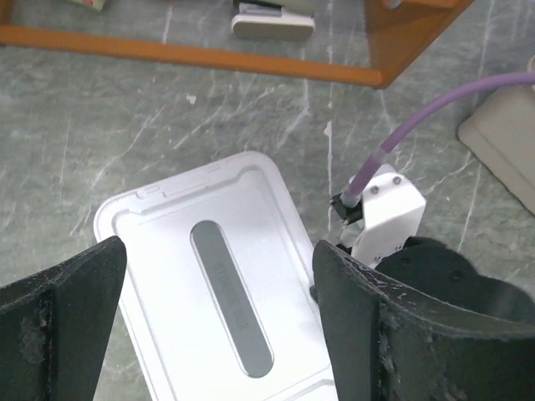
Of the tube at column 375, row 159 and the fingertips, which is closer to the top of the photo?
The tube at column 375, row 159
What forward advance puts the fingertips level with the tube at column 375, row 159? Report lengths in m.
0.110
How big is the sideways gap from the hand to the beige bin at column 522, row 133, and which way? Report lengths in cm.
right 32.8
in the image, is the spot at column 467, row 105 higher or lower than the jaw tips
Higher
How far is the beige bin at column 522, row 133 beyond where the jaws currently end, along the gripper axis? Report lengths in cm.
23.5
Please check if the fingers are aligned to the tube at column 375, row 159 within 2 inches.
Nope
